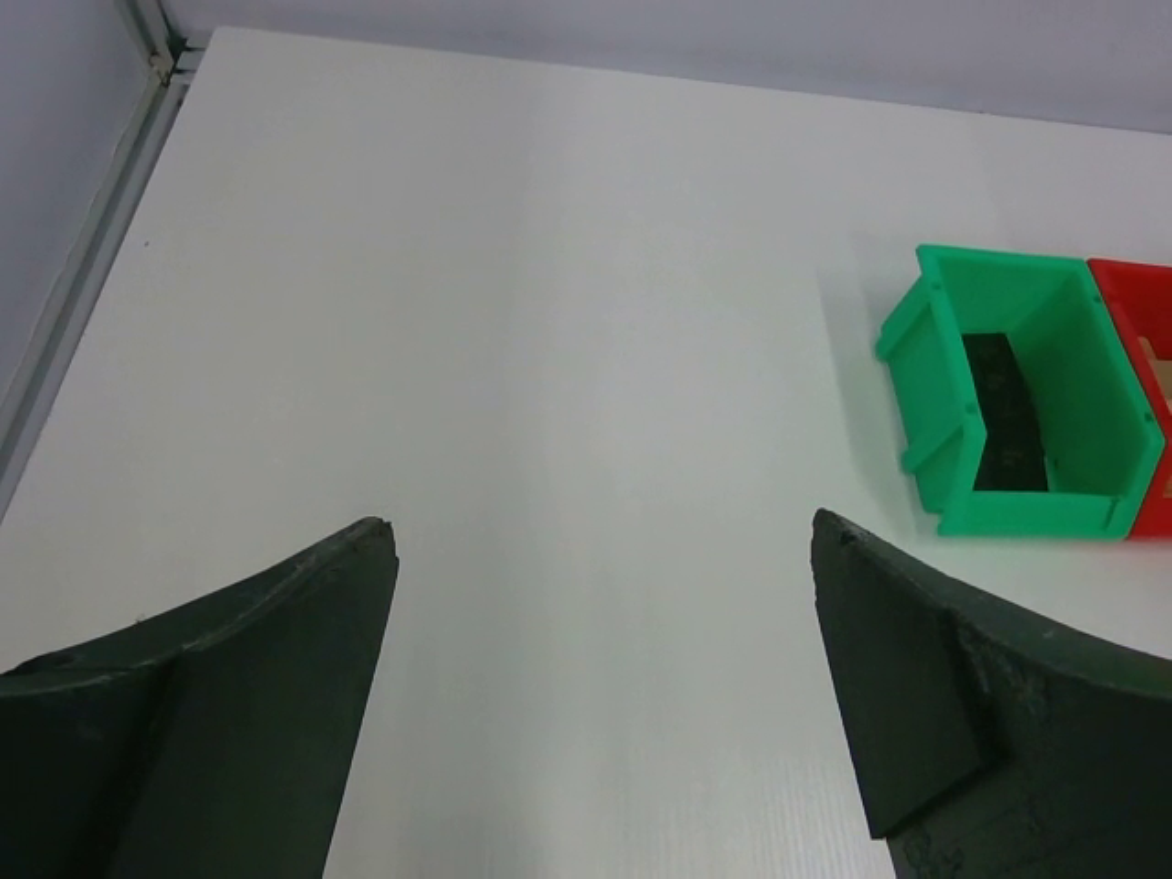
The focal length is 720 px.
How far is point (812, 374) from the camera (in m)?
0.49
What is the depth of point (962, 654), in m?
0.09
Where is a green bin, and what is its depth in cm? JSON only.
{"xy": [1101, 431], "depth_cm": 43.7}
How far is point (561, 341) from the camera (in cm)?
48.4
